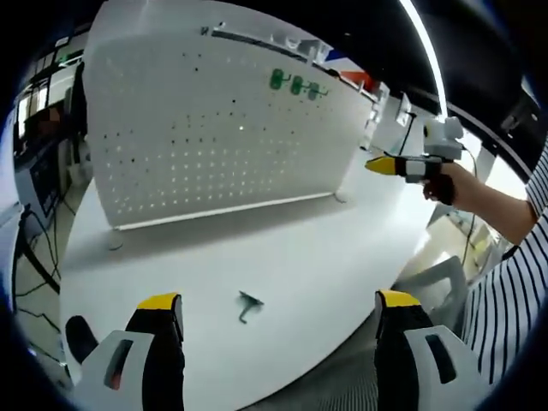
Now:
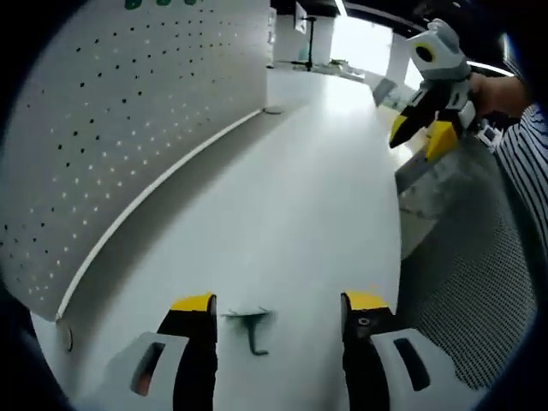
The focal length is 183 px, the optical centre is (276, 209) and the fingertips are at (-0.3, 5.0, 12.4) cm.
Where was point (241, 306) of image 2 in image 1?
[250, 293]
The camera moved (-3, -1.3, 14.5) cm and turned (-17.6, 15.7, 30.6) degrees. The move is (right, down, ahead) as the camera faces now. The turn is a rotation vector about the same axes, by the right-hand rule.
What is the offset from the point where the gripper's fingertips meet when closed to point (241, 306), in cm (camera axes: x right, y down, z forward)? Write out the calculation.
Same point in image 1: (250, 293)
Lens distortion: significant, but it mostly cancels in the depth
With the camera's turn undone = (250, 293) rotated by (17.6, -15.7, -30.6) degrees = (234, 250)
Parallax in y = 250 - 306 = -56 px
Pixels from centre = 250 - 209 = 41 px
Depth = (focal length * move down - pixels from centre * move ahead) / parallax = (183 * (-1.3) - 41 * 14.5) / (-56) = (-237.9 - 594.5) / (-56) = -832.4 / (-56) = 14.9 cm
Right of the camera ~ -3.3 cm
Down from the camera ~ 9.0 cm
Offset = (right, down, depth) - fingertips = (-3.3, 9.0, 14.9) - (-0.3, 5.0, 12.4) = (-3.0, 4.0, 2.5) cm
Would closing now pinch that exact spot? no
